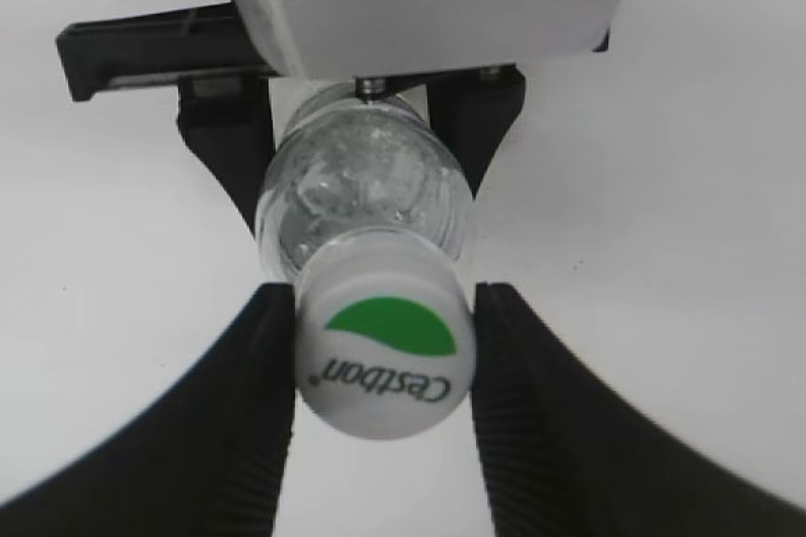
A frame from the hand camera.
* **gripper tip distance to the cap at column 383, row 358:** 1.1 centimeters
